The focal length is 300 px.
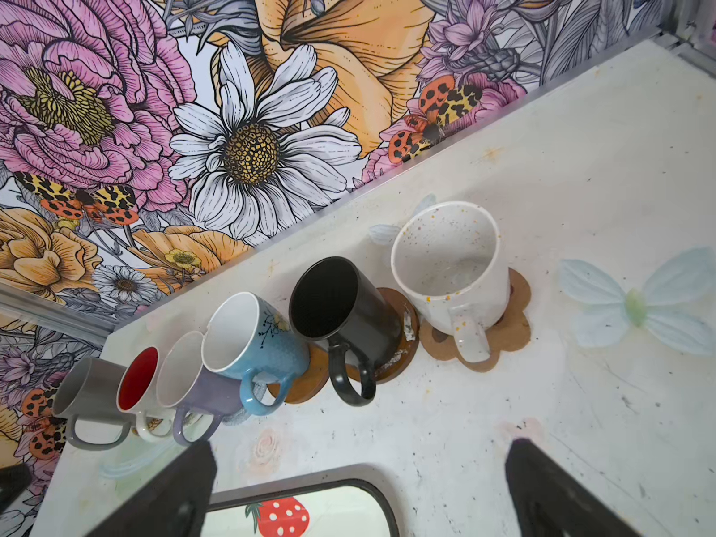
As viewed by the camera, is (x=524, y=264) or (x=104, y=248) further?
(x=104, y=248)

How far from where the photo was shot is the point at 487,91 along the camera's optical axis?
0.447 meters

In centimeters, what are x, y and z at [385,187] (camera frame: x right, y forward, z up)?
(4.3, 48.1, 11.8)

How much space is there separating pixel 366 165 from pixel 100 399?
20.21 inches

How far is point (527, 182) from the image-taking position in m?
0.357

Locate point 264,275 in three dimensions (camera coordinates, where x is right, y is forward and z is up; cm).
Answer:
(-16.3, 52.7, -1.4)

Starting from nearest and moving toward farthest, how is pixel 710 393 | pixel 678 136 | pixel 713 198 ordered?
1. pixel 710 393
2. pixel 713 198
3. pixel 678 136

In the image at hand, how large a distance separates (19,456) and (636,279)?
3.332ft

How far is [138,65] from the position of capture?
380mm

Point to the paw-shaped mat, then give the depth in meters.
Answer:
[510,334], 0.276 meters

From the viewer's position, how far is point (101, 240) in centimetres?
57.3

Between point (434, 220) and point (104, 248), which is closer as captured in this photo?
point (434, 220)

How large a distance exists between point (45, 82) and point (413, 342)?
1.744 ft

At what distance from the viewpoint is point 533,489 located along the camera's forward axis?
75 mm

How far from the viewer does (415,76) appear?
420mm

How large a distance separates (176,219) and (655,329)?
2.168 ft

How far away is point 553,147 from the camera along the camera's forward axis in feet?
1.187

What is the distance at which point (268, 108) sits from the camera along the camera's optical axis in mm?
430
